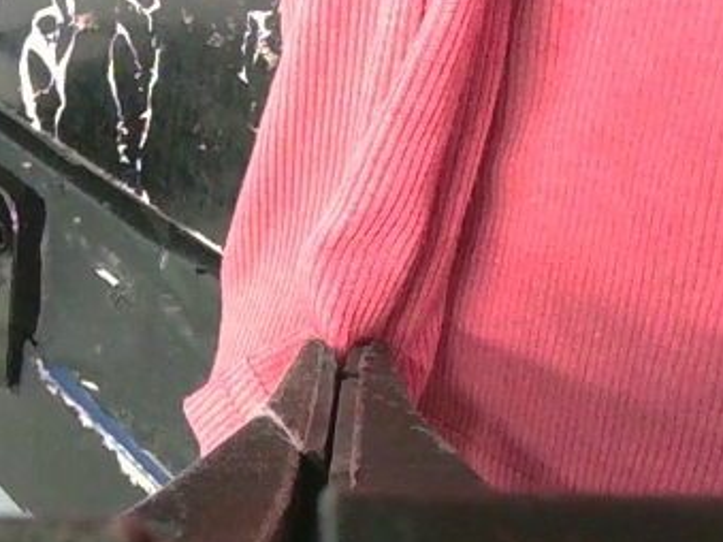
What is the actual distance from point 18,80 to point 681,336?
0.705 ft

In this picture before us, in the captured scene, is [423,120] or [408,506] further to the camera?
[423,120]

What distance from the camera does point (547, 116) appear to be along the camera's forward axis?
148 mm

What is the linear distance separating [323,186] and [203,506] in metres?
0.10

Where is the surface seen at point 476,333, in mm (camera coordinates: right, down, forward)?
(20, 11, 161)

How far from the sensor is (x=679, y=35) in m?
0.13

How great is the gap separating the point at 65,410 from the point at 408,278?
16.8 centimetres

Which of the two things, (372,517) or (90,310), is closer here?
(372,517)

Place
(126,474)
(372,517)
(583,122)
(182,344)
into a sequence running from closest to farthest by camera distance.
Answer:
(372,517) < (583,122) < (182,344) < (126,474)

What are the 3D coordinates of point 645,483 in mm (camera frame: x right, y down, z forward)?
(44, 33, 143)

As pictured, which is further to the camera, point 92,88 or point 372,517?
point 92,88

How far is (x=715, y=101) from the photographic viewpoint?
0.13m

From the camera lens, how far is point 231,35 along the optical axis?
0.671 feet

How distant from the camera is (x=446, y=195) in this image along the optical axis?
0.16 m

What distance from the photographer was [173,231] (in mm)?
240

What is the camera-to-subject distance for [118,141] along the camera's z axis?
0.24 metres

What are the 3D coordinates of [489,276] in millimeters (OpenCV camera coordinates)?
(22, 1, 159)

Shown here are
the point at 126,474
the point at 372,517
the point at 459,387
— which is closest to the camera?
the point at 372,517

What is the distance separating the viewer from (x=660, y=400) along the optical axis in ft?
0.46

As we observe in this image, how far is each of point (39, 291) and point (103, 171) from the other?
0.213 ft

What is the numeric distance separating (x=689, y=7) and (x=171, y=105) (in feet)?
0.43

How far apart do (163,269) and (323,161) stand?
0.09 m

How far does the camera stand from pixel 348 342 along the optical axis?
154 mm
